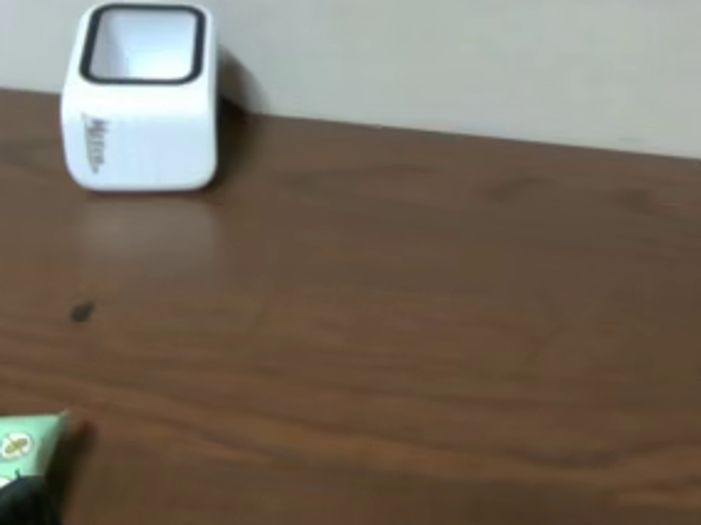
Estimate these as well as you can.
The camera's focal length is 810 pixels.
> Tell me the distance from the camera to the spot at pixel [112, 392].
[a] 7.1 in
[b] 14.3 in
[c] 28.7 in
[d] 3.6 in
b
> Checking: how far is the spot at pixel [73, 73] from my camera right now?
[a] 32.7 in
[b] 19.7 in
b
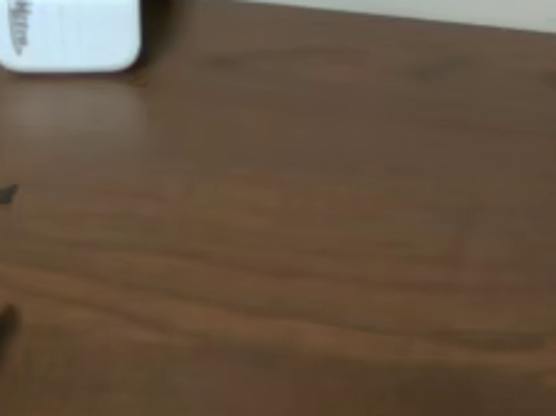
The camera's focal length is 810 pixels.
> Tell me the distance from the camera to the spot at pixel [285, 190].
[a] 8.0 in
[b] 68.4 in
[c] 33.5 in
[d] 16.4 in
d
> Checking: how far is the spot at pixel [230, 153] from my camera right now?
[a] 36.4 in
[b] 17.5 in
b
